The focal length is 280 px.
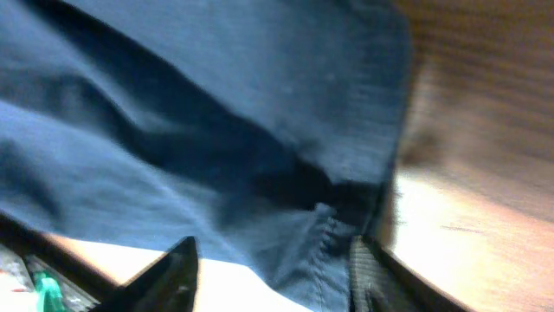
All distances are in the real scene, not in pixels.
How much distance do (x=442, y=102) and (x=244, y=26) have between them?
7.5 centimetres

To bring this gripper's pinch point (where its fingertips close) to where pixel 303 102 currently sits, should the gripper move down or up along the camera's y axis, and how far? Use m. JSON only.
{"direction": "up", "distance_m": 0.055}

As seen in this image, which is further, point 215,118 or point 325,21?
point 215,118

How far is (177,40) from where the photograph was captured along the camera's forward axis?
0.117m

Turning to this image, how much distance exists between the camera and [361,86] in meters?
0.100

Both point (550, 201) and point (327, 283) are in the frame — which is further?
point (327, 283)

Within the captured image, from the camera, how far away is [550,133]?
8.5 centimetres

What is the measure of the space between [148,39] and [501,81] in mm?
133

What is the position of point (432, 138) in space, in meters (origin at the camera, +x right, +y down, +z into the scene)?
(0.056, -0.006, 0.100)

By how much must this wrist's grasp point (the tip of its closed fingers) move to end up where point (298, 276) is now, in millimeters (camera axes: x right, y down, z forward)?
(12, 25, 44)

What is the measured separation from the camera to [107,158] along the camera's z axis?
16.6 centimetres

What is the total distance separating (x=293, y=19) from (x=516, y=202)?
3.93 inches

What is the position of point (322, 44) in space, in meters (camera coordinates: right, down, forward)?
(0.017, -0.039, 0.098)

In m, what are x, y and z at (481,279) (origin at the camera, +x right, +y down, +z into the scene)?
(0.084, 0.050, 0.112)

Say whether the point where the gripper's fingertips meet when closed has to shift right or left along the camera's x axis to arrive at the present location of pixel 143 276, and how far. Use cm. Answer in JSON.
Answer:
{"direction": "left", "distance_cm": 3.2}

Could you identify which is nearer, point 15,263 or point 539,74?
point 539,74

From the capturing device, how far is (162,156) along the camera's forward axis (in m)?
0.143

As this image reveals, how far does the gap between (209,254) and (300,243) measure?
0.223ft

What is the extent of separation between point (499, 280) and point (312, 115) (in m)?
0.098

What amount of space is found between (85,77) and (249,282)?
14.8 centimetres

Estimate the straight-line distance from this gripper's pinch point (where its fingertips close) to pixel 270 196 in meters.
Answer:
0.037

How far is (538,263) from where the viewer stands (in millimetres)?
101

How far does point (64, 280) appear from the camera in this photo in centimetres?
28.4

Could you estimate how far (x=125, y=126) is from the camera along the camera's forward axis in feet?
0.471

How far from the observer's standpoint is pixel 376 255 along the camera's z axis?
0.258 feet

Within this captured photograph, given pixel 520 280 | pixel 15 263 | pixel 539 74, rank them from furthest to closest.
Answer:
pixel 15 263, pixel 520 280, pixel 539 74

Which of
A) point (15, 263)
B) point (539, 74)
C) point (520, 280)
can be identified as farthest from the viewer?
point (15, 263)
